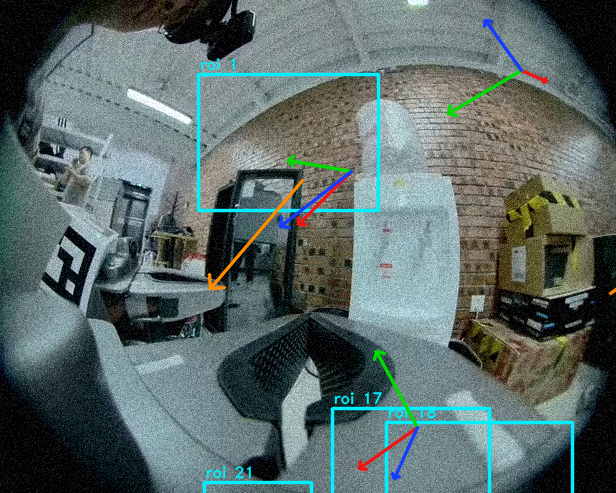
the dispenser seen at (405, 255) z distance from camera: 370 millimetres
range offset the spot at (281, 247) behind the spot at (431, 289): 379 millimetres
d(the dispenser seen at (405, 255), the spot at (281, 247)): 525 millimetres
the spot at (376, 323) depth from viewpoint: 347 millimetres
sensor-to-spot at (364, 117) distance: 512 millimetres
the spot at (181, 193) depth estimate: 2667 millimetres
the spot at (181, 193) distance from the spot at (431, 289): 4312 millimetres
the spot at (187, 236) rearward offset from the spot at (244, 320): 1107 millimetres
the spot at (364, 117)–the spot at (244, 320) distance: 1146 millimetres
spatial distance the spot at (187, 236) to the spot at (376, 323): 2486 millimetres
